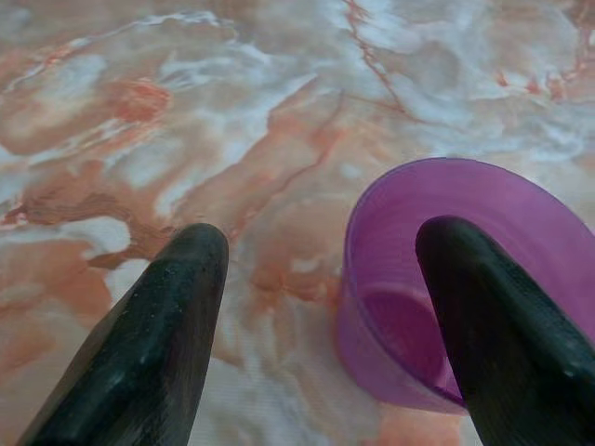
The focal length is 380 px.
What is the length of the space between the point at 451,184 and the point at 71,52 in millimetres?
272

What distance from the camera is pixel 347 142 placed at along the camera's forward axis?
0.226m

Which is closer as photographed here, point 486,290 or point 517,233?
point 486,290

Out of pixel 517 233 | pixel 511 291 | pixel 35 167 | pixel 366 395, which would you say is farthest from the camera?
pixel 35 167

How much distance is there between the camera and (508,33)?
0.311 meters

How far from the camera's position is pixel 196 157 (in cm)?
21.4

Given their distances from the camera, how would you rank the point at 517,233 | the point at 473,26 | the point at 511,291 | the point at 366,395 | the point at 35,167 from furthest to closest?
1. the point at 473,26
2. the point at 35,167
3. the point at 366,395
4. the point at 517,233
5. the point at 511,291

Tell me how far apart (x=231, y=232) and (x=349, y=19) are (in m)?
0.223

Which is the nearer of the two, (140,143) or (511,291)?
(511,291)

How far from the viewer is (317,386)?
0.150 m

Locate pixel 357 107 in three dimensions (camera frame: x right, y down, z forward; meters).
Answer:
(0.039, -0.076, 0.245)

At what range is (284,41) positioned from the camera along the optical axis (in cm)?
28.2

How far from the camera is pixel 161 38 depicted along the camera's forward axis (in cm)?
27.6

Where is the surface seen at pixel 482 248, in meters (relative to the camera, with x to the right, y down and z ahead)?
(0.039, 0.005, 0.079)

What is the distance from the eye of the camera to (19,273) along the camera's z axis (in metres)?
0.169

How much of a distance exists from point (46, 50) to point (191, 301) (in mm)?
282

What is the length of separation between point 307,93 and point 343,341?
164 millimetres

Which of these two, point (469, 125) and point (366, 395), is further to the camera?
point (469, 125)

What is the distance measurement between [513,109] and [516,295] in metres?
0.236

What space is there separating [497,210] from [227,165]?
5.53 inches

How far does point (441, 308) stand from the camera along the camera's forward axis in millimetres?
92

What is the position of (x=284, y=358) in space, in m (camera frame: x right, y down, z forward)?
(-0.005, 0.055, 0.155)

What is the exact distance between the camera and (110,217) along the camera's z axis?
18.9 cm
